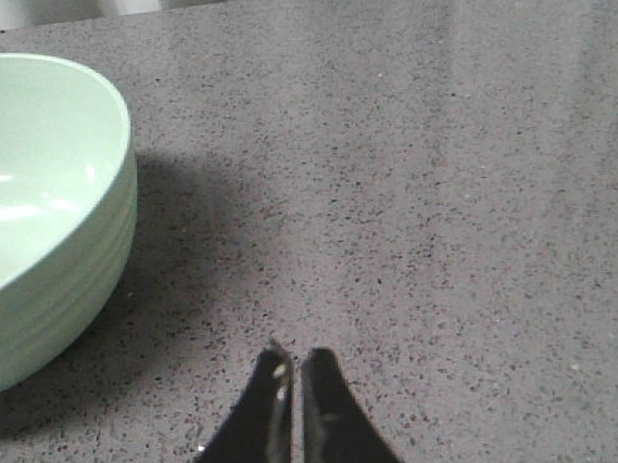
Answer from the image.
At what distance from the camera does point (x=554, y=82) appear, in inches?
Around 16.6 in

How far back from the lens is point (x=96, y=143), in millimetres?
Around 321 mm

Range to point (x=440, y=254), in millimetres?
Around 323 mm

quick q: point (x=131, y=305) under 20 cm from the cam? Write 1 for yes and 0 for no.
0

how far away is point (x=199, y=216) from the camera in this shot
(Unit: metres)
Around 0.363 m

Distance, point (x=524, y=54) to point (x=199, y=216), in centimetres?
Around 26.6 cm

